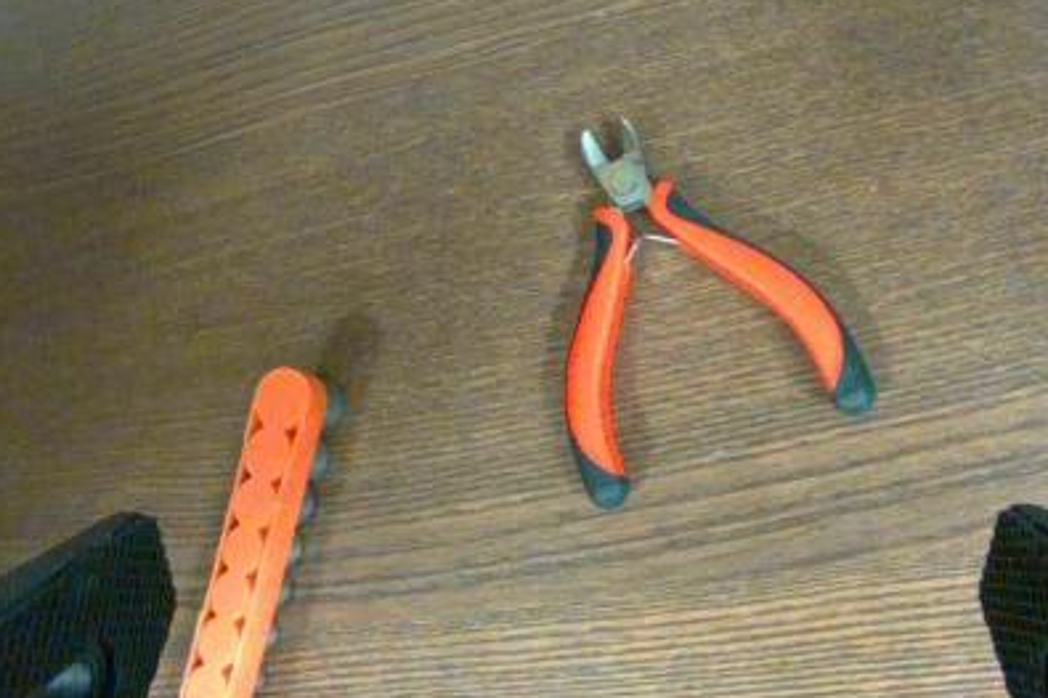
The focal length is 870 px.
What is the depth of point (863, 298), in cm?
23.1
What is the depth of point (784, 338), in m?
0.23
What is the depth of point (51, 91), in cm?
35.1
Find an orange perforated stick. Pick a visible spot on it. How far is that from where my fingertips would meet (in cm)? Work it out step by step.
Where the fingertips would meet: at (574, 557), depth ≈ 9.5 cm
Orange perforated stick: at (295, 407), depth ≈ 25.1 cm
Ahead = object depth − fingertip depth = 25.1 − 9.5 = 15.6 cm
Right of the fingertips ≈ -8.3 cm
Down from the fingertips ≈ 1.2 cm
Straight-line distance = √(ahead² + right² + down²) = √(15.6² + (-8.3)² + 1.2²) = 17.7 cm
